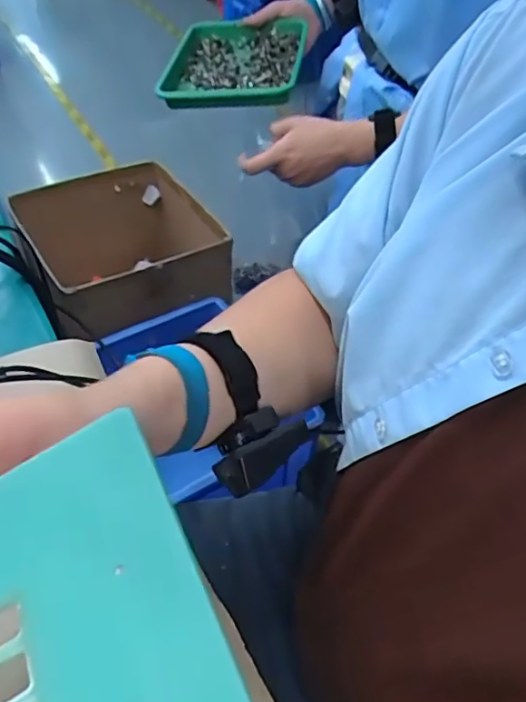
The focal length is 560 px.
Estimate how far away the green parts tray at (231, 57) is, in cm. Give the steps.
Endpoints: (166, 67), (301, 63)
Physical size ≈ 17.4 cm
Apparent size = √((301 − 166)² + (67 − 63)²) = 135 px
Depth = focal length × physical size / apparent size = 560 × 17.4 / 135 = 72.2 cm
